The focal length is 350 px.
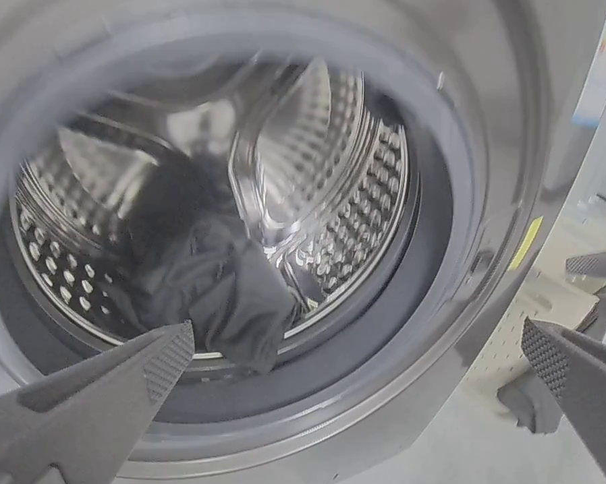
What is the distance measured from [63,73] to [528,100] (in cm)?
25.0

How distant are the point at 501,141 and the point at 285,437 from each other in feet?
1.072

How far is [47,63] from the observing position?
9.7 centimetres

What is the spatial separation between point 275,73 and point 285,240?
0.253 meters

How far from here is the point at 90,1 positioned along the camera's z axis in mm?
92

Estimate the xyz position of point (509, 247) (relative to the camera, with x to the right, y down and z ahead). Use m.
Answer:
(0.183, 0.013, 0.287)

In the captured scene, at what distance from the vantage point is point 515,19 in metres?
0.143

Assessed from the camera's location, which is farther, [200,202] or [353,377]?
[200,202]

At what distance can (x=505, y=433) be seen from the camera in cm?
62.3

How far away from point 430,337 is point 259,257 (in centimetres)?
19.7

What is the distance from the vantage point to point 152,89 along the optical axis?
1.181 ft

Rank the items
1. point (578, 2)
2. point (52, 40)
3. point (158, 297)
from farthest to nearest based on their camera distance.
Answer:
point (158, 297), point (578, 2), point (52, 40)

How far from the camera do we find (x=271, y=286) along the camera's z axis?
0.377m

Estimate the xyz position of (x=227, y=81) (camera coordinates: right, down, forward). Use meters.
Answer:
(-0.094, -0.183, 0.379)

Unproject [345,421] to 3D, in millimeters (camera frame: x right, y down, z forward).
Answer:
(39, 191, 362)

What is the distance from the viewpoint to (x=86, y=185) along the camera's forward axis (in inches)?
16.55

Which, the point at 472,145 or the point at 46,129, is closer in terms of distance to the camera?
the point at 46,129

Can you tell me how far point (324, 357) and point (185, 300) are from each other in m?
0.147

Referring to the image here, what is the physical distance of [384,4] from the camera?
12.5 centimetres

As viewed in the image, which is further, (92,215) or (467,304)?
(92,215)

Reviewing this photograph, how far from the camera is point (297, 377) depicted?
33.3 cm

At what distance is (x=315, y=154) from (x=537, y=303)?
437mm

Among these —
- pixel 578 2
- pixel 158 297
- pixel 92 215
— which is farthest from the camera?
pixel 92 215
